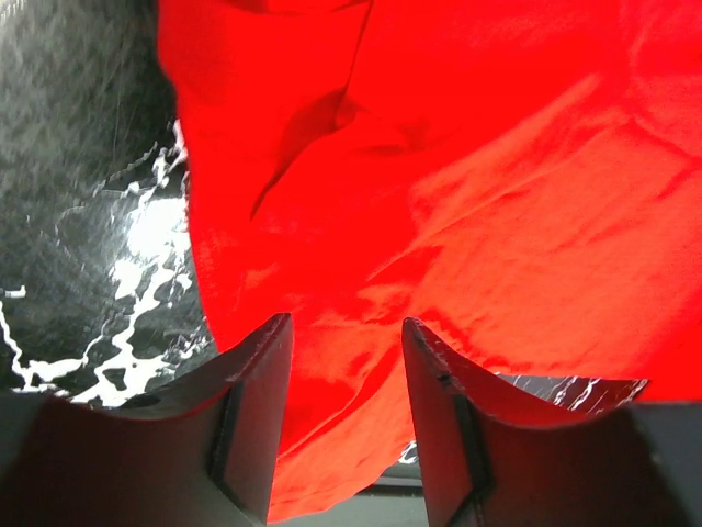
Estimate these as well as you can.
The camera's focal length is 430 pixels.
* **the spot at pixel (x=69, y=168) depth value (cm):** 15.4
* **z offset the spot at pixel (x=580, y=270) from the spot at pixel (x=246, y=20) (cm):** 19.1
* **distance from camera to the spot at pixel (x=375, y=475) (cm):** 37.0
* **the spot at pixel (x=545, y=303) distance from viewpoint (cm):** 34.1
